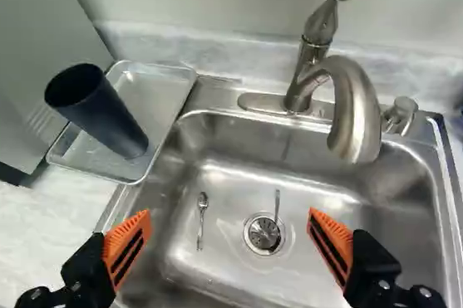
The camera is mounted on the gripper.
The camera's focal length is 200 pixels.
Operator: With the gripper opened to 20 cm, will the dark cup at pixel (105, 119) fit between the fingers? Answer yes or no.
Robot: yes
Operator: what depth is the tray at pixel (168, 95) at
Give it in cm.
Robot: 48.9 cm
